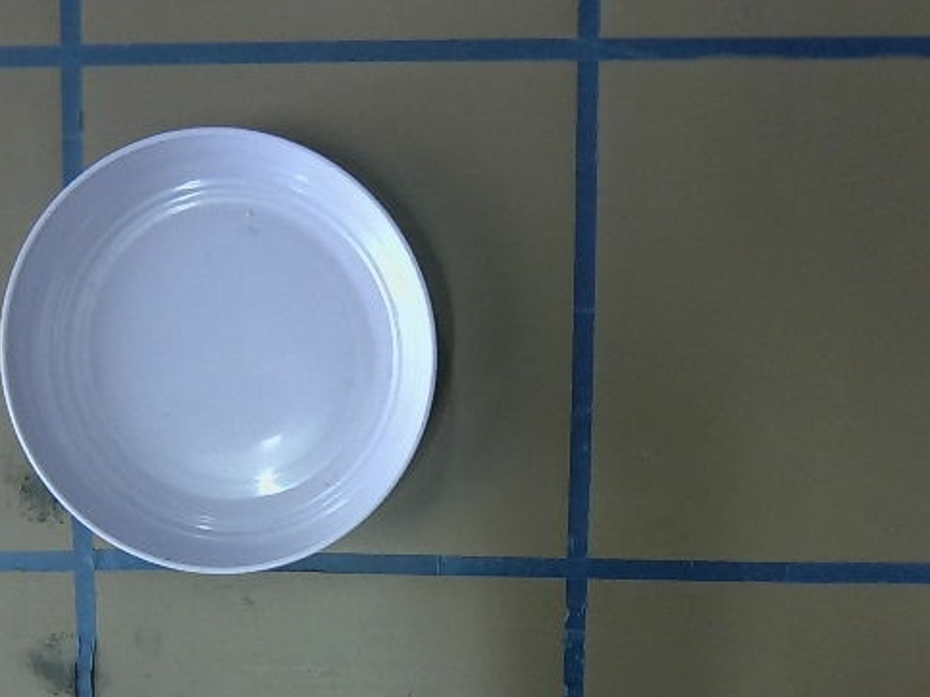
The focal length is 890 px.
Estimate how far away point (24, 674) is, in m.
0.445
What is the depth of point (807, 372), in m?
0.413
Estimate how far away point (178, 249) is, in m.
0.418
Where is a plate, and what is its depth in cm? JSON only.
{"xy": [218, 347], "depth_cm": 42.3}
